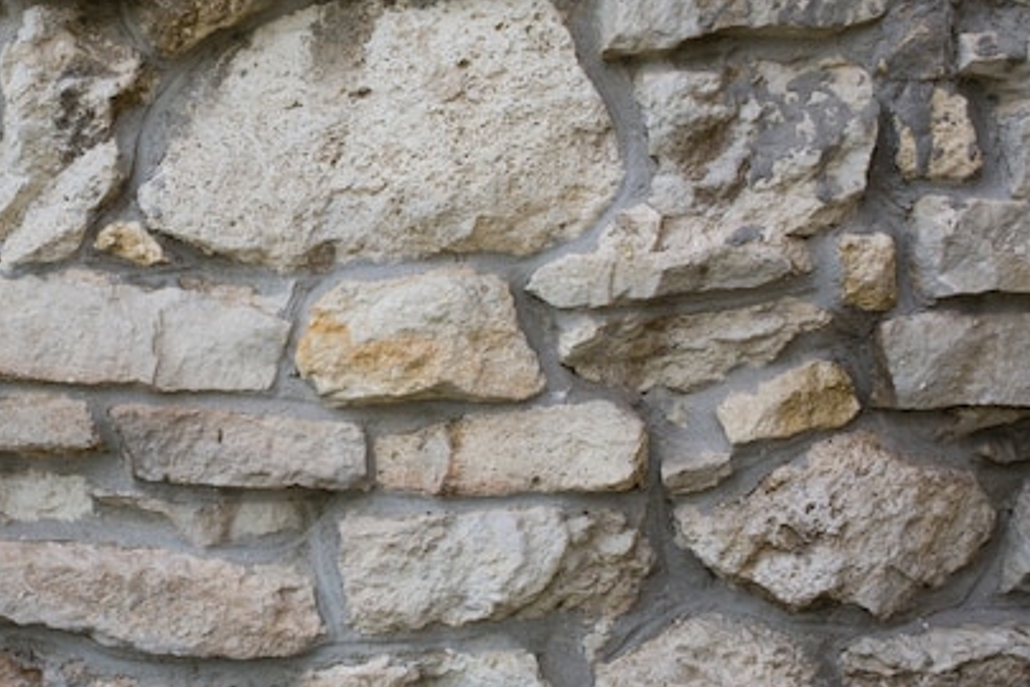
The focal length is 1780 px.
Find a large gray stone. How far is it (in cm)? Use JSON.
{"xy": [390, 136], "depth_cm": 181.1}
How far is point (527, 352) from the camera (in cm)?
177.5
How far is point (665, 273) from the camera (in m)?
1.733
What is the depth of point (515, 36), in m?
1.793
